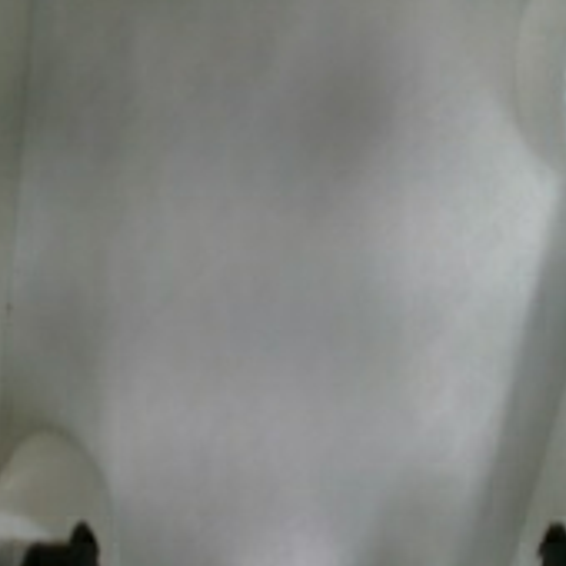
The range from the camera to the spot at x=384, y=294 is 147 millimeters.
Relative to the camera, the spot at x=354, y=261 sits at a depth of 145 millimeters.
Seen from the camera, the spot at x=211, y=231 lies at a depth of 145 millimeters.
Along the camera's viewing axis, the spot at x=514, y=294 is 147 millimeters out.
